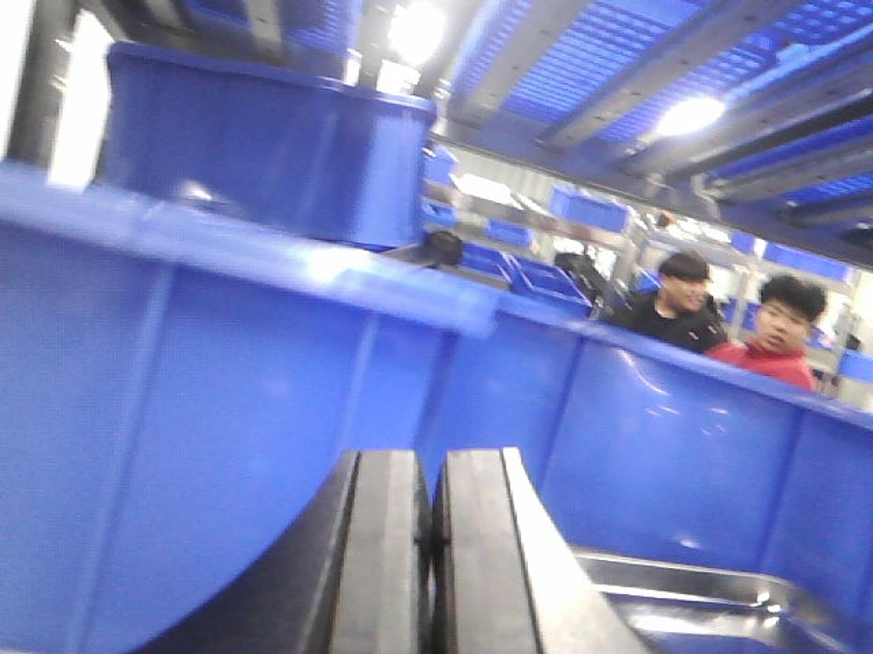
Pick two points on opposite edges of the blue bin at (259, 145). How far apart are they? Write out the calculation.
Physical size ≈ 36.4 cm
Edges: (110, 115), (420, 178)
Size in pixels = √((420 - 110)² + (178 - 115)²) = 316 px
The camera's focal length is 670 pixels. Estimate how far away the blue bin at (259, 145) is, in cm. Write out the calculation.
Depth = focal length × physical size / size in pixels = 670 × 36.4 / 316 = 77.2 cm
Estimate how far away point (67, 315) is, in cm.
23.8
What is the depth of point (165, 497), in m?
0.255
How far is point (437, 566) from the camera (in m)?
0.082
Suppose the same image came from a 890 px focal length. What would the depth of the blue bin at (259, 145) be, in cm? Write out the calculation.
Depth = focal length × physical size / size in pixels = 890 × 36.4 / 316 = 102.5 cm
